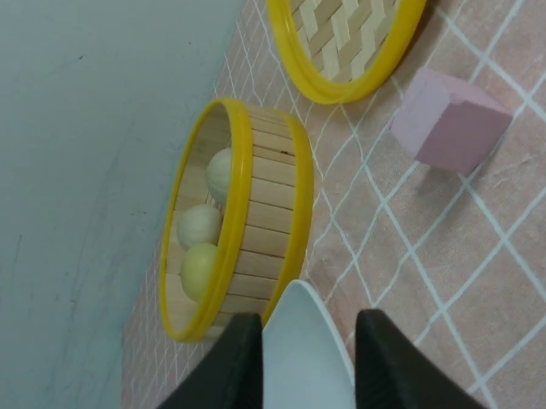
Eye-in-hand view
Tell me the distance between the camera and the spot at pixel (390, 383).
~0.084 metres.
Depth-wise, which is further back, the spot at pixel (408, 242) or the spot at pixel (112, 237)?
The spot at pixel (112, 237).
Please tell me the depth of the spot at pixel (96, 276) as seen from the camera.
~1.000 metres.
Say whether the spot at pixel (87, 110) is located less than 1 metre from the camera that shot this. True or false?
True.
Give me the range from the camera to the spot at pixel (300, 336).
~0.384 metres.
